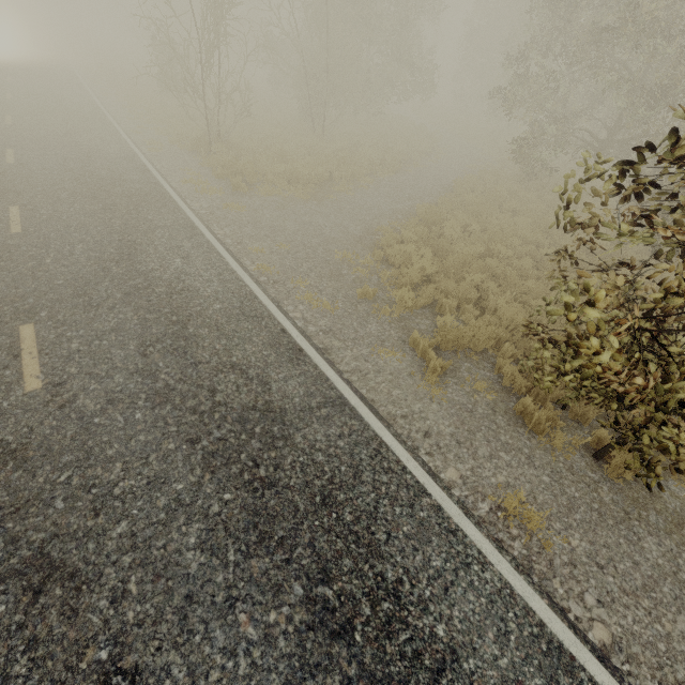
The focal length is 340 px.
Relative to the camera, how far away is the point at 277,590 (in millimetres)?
3191

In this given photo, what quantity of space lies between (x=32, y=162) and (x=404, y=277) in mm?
11764

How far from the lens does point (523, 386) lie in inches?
232

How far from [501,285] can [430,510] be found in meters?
7.08

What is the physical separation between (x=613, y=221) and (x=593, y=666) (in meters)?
3.97

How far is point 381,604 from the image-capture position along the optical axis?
3.24 m

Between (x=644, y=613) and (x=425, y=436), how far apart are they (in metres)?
2.87

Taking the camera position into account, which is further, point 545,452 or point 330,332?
point 330,332

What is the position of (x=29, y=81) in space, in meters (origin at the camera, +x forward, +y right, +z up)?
(19.38, -17.71, 14.74)

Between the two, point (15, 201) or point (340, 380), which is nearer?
point (340, 380)

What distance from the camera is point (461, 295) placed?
802 cm

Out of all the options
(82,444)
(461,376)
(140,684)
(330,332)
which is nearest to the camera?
(140,684)

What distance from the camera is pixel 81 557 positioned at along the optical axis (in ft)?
10.4

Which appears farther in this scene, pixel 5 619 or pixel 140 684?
pixel 5 619

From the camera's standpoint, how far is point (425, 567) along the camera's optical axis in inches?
139

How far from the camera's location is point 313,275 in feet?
26.3

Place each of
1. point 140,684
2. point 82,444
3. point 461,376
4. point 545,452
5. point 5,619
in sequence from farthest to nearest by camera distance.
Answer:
point 461,376 → point 545,452 → point 82,444 → point 5,619 → point 140,684

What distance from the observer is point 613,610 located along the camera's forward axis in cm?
364

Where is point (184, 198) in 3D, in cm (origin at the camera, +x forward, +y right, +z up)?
(1034, -476, 434)

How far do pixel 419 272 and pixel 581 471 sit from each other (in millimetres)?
5198

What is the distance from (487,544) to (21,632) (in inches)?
171

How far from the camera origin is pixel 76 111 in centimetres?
1582
